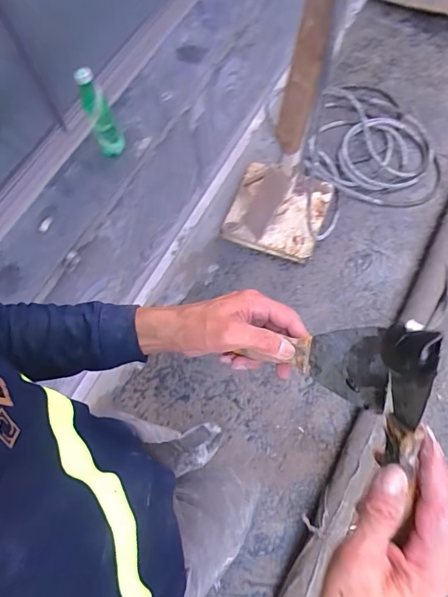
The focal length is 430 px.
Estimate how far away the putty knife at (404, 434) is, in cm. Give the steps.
Edge pixels: (428, 330), (396, 544)
Real span across the view ≈ 15.1 cm
Span in pixels = √((428 - 396)² + (544 - 330)²) = 216 px
Distance = focal length × real span / span in pixels = 430 × 15.1 / 216 = 30.1 cm
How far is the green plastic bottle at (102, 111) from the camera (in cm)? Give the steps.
Edge pixels: (79, 68), (117, 155)
Real span across the view ≈ 23.9 cm
Span in pixels = √((117 - 79)² + (155 - 68)²) = 95 px
Distance = focal length × real span / span in pixels = 430 × 23.9 / 95 = 108.2 cm
